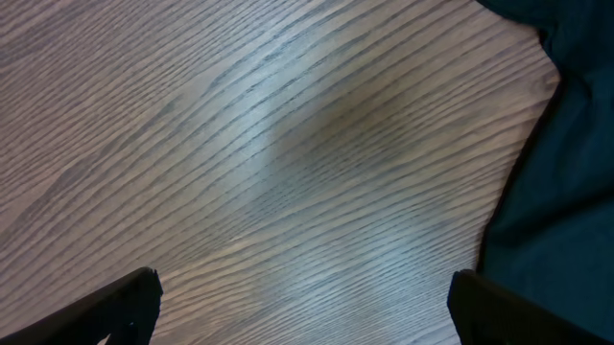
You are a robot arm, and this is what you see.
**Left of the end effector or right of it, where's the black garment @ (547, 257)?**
right

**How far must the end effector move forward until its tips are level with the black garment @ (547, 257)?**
133 millimeters

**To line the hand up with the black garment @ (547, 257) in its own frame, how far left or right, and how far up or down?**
201 millimeters right and 100 millimeters down

